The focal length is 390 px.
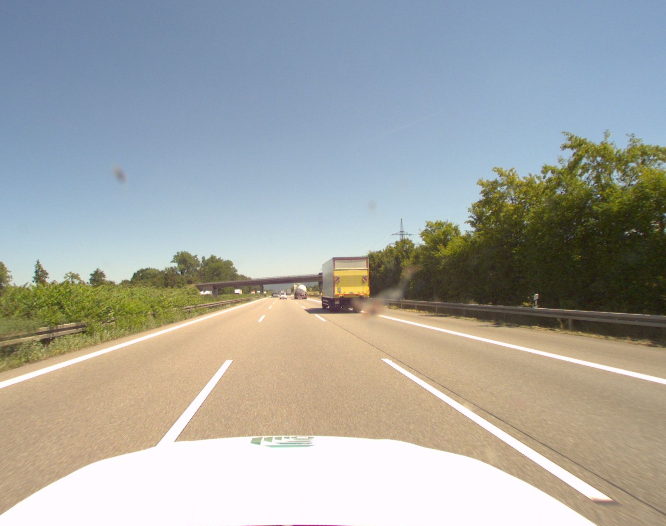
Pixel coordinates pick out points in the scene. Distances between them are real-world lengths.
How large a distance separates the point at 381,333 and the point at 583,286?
971cm

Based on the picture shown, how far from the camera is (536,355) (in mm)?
9217

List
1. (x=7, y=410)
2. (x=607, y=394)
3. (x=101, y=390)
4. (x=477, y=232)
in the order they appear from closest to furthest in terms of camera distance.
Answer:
1. (x=7, y=410)
2. (x=101, y=390)
3. (x=607, y=394)
4. (x=477, y=232)

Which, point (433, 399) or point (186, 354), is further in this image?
point (186, 354)

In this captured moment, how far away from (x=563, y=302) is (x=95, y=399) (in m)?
17.1

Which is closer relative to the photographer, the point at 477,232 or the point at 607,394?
the point at 607,394

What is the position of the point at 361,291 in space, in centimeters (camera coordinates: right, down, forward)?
(170, 196, 2710)

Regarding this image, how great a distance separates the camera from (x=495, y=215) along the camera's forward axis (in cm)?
2412

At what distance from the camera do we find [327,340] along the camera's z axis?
12.2 metres

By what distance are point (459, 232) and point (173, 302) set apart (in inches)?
945

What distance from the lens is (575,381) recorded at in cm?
677

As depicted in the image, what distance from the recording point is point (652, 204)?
15104 millimetres

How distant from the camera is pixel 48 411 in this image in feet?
14.6

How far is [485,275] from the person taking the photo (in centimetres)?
2639

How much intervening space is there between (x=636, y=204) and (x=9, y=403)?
19023mm

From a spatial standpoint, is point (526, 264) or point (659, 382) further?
point (526, 264)

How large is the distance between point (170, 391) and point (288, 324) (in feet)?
40.6

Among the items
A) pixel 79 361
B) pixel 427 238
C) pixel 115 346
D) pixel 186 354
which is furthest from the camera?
pixel 427 238

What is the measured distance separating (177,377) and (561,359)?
7.92 m

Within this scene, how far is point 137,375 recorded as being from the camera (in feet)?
22.0

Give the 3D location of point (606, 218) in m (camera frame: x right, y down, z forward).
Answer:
(10.22, -1.60, 16.78)

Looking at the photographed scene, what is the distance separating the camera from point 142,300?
59.1 ft

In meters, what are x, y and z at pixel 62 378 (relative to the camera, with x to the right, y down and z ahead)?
(-4.97, 2.08, 6.36)
